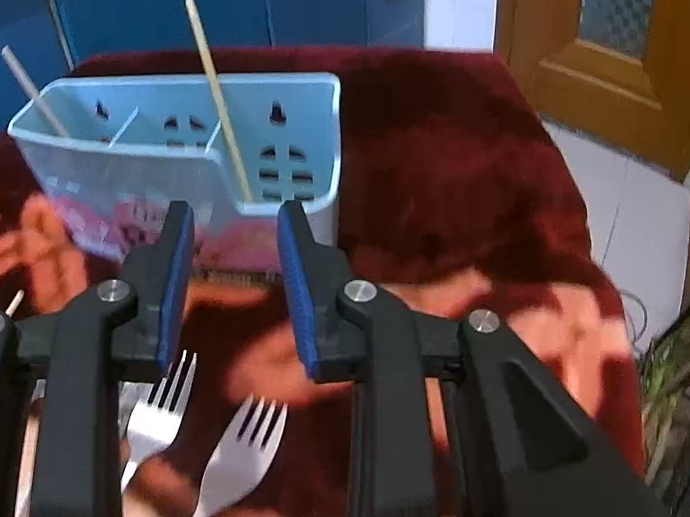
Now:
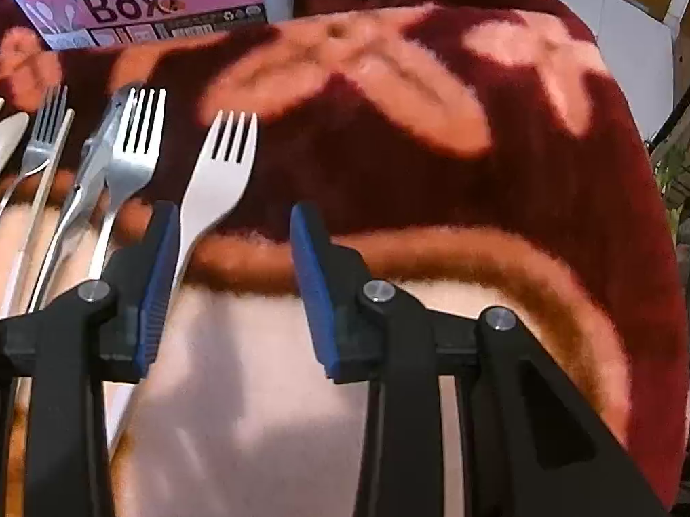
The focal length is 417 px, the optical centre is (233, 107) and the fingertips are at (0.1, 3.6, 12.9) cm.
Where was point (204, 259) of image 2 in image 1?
out of view
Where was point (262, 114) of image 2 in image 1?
[290, 401]
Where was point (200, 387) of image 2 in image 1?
out of view
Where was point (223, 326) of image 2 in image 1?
out of view
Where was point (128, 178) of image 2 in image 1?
[150, 435]
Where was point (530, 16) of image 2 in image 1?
[566, 296]
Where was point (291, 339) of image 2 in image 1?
out of view
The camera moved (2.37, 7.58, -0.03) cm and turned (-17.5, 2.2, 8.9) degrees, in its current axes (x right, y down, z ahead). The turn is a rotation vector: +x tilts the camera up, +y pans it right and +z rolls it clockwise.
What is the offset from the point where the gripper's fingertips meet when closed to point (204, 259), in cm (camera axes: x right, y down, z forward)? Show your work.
Same point in image 1: out of view, so can't triangulate
Estimated depth ≈ 15.5 cm
Right of the camera ≈ -1.1 cm
Down from the camera ≈ 5.9 cm
From the fingertips = (right, down, depth) - fingertips = (-1.1, 5.9, 15.5) - (0.1, 3.6, 12.9) = (-1.2, 2.3, 2.6) cm
Between the fingers? no
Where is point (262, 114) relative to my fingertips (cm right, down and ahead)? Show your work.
Same point in image 1: (290, 401)
Lens distortion: too large to triangulate
Estimated depth ≈ 19.6 cm
Right of the camera = (x - centre x) × depth / focal length = (262 - 233) × 19.6 / 417 = 1.4 cm
Down from the camera = (y - centre y) × depth / focal length = (114 - 107) × 19.6 / 417 = 0.3 cm
From the fingertips = (right, down, depth) - fingertips = (1.4, 0.3, 19.6) - (0.1, 3.6, 12.9) = (1.3, -3.3, 6.7) cm
Between the fingers? no
